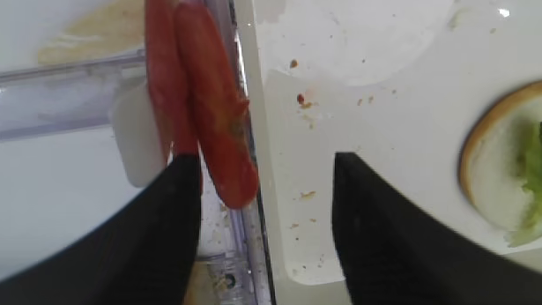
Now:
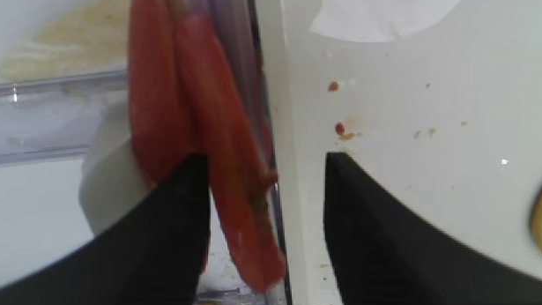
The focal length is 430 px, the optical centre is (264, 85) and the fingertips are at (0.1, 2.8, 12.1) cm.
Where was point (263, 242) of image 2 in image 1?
[242, 158]
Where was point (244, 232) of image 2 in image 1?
[225, 159]
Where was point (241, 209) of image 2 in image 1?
[223, 141]
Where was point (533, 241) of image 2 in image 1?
[463, 193]
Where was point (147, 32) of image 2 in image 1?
[158, 11]
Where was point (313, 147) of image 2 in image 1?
[280, 114]
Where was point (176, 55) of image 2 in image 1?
[176, 32]
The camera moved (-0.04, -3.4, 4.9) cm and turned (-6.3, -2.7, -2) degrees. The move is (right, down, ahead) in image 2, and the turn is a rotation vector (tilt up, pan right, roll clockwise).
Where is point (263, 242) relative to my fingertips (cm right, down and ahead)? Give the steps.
Match in image 1: (242, 158)
Lens distortion: small
Corrected for the turn = (242, 158) rotated by (6.3, 2.7, 2) degrees = (261, 110)
Parallax in y = 110 - 242 = -132 px
Pixels from centre = 110 - 85 = 25 px
Depth = (focal length * move down - pixels from centre * move ahead) / parallax = (430 * (-3.4) - 25 * 4.9) / (-132) = (-1462 - 122.5) / (-132) = -1584.5 / (-132) = 12.0 cm
Right of the camera = (x - centre x) * depth / focal length = (263 - 264) * 12.0 / 430 = 0.0 cm
Down from the camera = (y - centre y) * depth / focal length = (242 - 85) * 12.0 / 430 = 4.4 cm
From the fingertips = (right, down, depth) - fingertips = (0.0, 4.4, 12.0) - (0.1, 2.8, 12.1) = (-0.1, 1.6, -0.1) cm
Between the fingers? maybe
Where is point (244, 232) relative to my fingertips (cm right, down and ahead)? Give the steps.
Match in image 1: (225, 159)
Lens distortion: small
Corrected for the turn = (225, 159) rotated by (6.3, 2.7, 2) degrees = (244, 110)
Parallax in y = 110 - 232 = -122 px
Pixels from centre = 110 - 85 = 25 px
Depth = (focal length * move down - pixels from centre * move ahead) / parallax = (430 * (-3.4) - 25 * 4.9) / (-122) = (-1462 - 122.5) / (-122) = -1584.5 / (-122) = 13.0 cm
Right of the camera = (x - centre x) * depth / focal length = (244 - 264) * 13.0 / 430 = -0.6 cm
Down from the camera = (y - centre y) * depth / focal length = (232 - 85) * 13.0 / 430 = 4.4 cm
From the fingertips = (right, down, depth) - fingertips = (-0.6, 4.4, 13.0) - (0.1, 2.8, 12.1) = (-0.7, 1.6, 0.9) cm
Between the fingers? no
